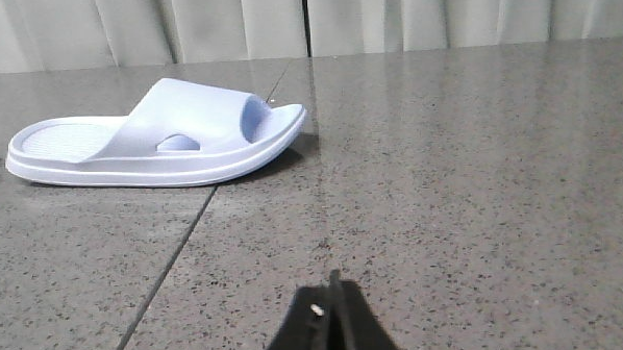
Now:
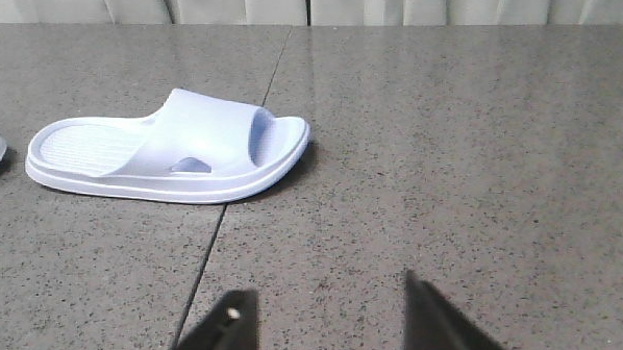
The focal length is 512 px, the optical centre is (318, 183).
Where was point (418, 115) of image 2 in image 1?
[423, 109]
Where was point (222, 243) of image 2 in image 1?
[210, 216]
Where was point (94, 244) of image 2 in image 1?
[68, 224]
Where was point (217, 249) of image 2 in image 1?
[203, 222]
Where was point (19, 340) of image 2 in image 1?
out of view
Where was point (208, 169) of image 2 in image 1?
[197, 146]
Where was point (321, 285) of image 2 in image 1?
[320, 246]
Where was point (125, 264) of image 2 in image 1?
[100, 239]
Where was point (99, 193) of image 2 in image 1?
[80, 182]
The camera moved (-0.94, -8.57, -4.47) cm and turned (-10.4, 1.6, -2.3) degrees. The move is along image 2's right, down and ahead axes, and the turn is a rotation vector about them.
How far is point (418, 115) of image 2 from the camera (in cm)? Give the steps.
Same point in image 1: (423, 109)
Lens distortion: small
Without the rotation = (423, 109) rotated by (10.4, -1.6, 2.3) degrees = (417, 15)
Shift in y = 15 − 115 = -100 px
Pixels from centre = 15 − 183 = -168 px
Depth = (focal length × move down − pixels from centre × move ahead) ÷ shift = (512 × (-8.57) − (-168) × (-4.47)) ÷ (-100) = (-4387.84 − 750.96) ÷ (-100) = -5138.8 ÷ (-100) = 51.4 cm
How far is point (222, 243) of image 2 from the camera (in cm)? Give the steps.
Same point in image 1: (210, 216)
Lens distortion: small
Without the rotation = (210, 216) rotated by (10.4, -1.6, 2.3) degrees = (195, 118)
Shift in y = 118 − 243 = -125 px
Pixels from centre = 118 − 183 = -65 px
Depth = (focal length × move down − pixels from centre × move ahead) ÷ shift = (512 × (-8.57) − (-65) × (-4.47)) ÷ (-125) = (-4387.84 − 290.55) ÷ (-125) = -4678.39 ÷ (-125) = 37.4 cm
